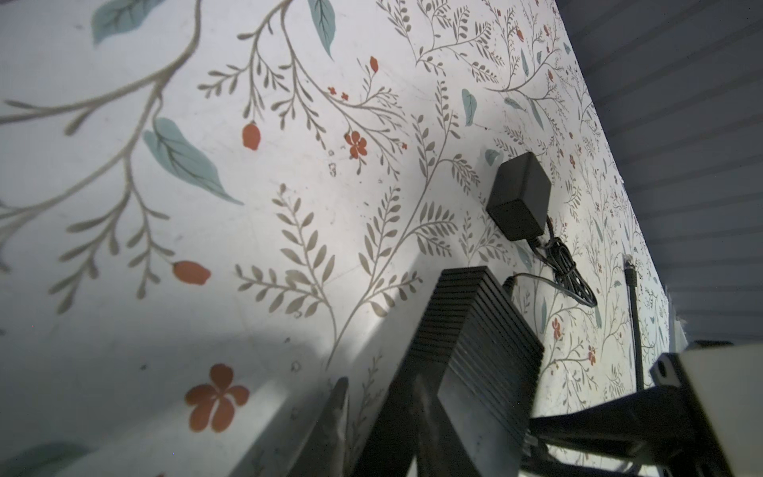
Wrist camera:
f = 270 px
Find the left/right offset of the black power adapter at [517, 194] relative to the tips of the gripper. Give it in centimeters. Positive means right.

9.1

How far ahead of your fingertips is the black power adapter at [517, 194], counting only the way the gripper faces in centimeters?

10.7

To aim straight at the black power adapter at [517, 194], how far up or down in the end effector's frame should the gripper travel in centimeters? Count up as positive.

3.3

